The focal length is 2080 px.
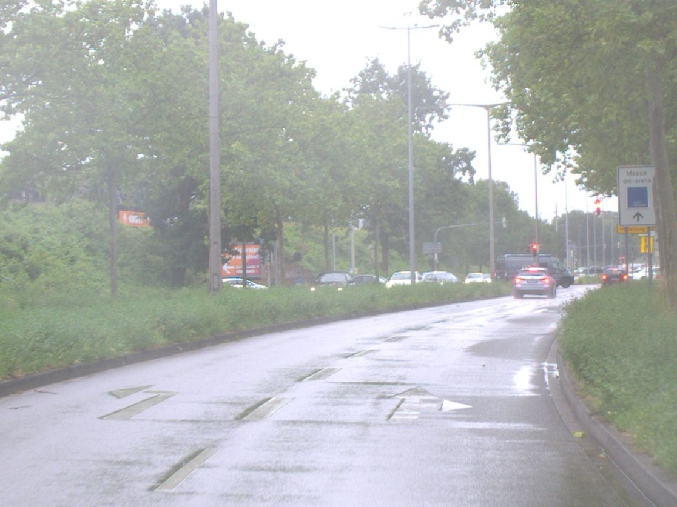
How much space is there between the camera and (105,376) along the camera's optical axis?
25.0 m

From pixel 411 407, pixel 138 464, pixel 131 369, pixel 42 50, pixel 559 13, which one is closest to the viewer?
pixel 138 464

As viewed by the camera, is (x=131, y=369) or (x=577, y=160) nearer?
(x=577, y=160)

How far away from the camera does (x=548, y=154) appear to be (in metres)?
16.8

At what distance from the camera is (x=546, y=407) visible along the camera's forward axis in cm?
1674

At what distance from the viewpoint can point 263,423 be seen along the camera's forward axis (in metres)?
18.1

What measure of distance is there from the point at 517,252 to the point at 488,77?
1424 millimetres

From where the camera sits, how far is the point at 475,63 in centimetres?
1673

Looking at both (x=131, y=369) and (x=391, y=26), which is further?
(x=131, y=369)

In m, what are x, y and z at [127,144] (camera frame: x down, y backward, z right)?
(-3.49, -66.74, -6.80)

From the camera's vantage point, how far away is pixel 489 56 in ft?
54.9

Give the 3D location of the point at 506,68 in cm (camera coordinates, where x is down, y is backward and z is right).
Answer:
(-148, -1686, 136)

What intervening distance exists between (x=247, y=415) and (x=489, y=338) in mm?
3092

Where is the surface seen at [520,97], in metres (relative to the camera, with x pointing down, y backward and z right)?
(-1.25, -16.81, 1.47)

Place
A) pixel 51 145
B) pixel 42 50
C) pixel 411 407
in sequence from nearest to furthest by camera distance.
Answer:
pixel 411 407 < pixel 42 50 < pixel 51 145

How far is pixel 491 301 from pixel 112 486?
4.58 m

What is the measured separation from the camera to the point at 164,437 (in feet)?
56.2

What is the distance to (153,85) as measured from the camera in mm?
66337

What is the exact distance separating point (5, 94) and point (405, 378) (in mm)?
35742

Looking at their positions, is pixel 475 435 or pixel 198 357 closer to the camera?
pixel 475 435

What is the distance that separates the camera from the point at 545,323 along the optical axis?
54.7 ft

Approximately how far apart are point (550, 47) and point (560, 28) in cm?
18

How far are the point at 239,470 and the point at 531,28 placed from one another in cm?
450
